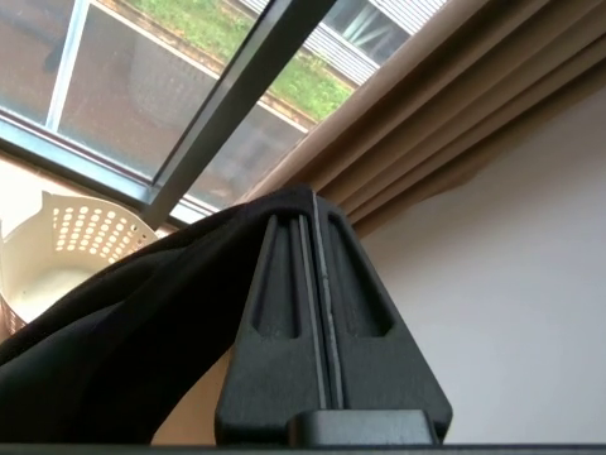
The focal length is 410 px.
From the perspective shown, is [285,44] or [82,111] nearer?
[285,44]

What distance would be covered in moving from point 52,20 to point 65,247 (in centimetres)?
61.3

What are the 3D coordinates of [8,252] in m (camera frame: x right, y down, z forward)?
(-0.687, 0.057, 0.903)

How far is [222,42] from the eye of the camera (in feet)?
3.387

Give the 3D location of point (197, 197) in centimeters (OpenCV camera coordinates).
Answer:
(-36.7, -10.4, 140.6)

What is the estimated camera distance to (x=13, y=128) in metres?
1.244

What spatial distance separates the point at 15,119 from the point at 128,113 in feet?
1.259

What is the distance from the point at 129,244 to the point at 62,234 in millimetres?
178

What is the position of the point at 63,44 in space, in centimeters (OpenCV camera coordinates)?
(-66.9, -51.1, 109.3)

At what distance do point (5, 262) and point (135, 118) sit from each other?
1.934ft

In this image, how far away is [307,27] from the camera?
30.63 inches

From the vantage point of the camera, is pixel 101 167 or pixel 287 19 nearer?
pixel 287 19

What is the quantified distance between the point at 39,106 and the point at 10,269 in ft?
2.001

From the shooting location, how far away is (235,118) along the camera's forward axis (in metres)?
0.950

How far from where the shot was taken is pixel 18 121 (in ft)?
4.169

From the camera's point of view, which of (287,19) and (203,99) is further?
(203,99)

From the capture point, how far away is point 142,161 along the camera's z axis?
142.7 cm

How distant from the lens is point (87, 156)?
1362 mm

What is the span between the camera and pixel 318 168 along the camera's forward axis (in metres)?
0.827

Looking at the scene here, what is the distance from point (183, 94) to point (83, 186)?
0.500 meters

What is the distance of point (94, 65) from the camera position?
1.140 metres
